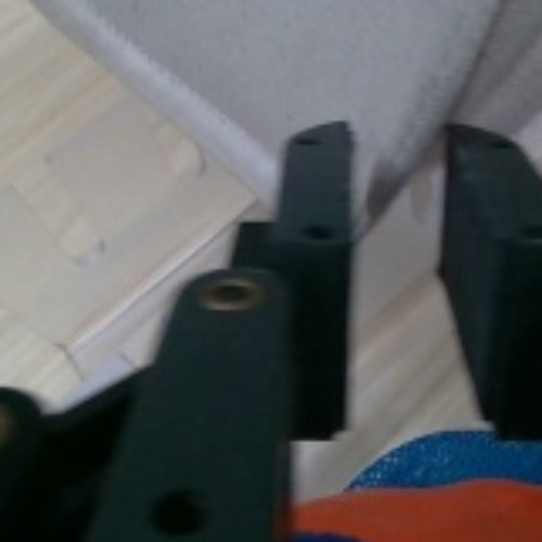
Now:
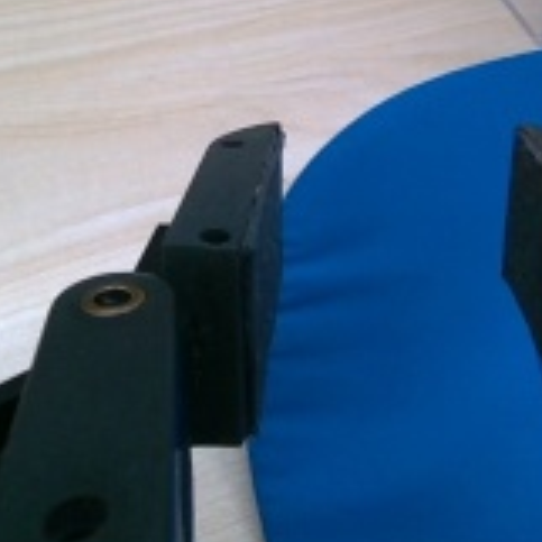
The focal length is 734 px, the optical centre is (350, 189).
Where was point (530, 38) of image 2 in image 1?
hidden
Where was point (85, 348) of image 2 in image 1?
on the gripper
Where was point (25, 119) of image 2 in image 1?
out of view
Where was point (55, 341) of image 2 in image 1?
on the gripper
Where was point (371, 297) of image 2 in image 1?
out of view
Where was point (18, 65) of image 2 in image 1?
out of view
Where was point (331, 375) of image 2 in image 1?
out of view
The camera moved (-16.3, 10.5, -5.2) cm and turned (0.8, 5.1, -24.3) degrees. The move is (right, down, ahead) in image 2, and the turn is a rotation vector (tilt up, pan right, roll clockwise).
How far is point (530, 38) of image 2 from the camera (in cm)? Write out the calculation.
In image 1: hidden, so can't triangulate
Estimated depth ~ 24.9 cm
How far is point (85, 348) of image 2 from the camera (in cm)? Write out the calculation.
In image 1: it moves with the camera, so can't triangulate
Estimated depth ~ 6.7 cm
